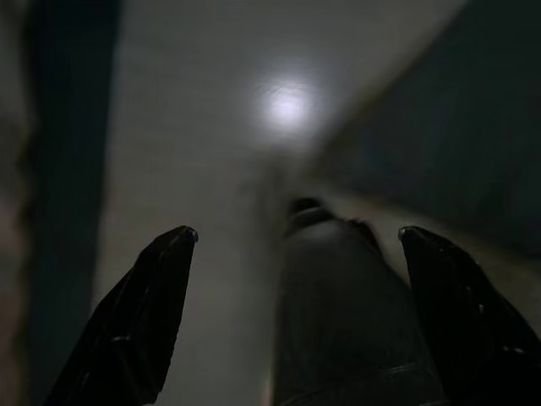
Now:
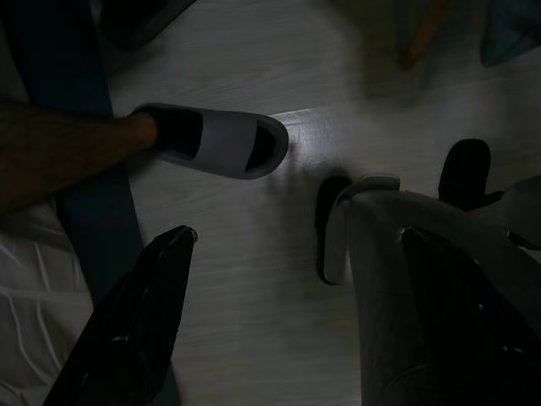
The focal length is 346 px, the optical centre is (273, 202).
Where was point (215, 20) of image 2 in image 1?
out of view
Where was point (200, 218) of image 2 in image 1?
[226, 14]
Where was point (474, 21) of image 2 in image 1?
out of view
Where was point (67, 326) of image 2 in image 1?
out of view
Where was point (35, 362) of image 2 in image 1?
out of view
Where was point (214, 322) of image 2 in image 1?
[194, 135]
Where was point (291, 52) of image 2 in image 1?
out of view
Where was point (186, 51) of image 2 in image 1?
out of view
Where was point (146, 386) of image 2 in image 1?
on the gripper
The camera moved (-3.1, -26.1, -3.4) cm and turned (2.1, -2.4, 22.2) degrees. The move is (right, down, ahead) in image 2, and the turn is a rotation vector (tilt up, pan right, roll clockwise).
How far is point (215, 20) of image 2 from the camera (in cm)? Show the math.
In image 1: out of view, so can't triangulate
Depth ≈ 53.5 cm
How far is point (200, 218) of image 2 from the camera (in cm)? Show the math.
In image 1: (226, 14)
Lens distortion: small
With the camera's turn undone = (226, 14) rotated by (-2.1, 2.4, -22.2) degrees = (178, 59)
Parallax in y = 59 - 218 = -159 px
Pixels from centre = 59 - 202 = -143 px
Depth = (focal length * move down - pixels from centre * move ahead) / parallax = (346 * (-26.1) - (-143) * (-3.4)) / (-159) = (-9030.6 - 486.2) / (-159) = -9516.8 / (-159) = 59.9 cm
